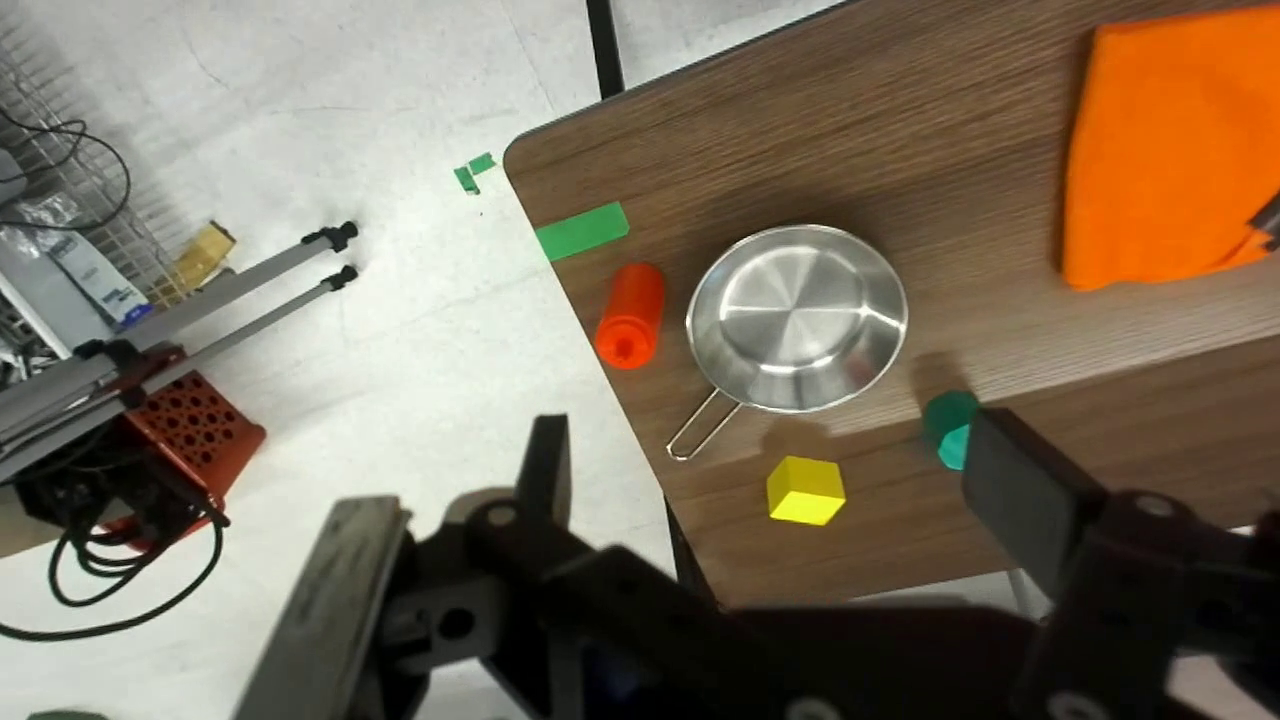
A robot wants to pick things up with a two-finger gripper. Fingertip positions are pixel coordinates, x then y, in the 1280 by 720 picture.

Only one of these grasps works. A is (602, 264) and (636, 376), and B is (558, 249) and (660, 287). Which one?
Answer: A

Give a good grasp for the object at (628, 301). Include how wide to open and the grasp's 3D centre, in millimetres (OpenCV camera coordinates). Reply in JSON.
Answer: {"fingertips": [[585, 310], [675, 331]], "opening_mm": 55, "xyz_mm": [-6, -24, 430]}

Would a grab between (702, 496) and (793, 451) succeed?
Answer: No

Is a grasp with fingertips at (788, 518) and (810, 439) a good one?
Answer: Yes

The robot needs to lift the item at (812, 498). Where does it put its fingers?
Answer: [[752, 496], [852, 457]]

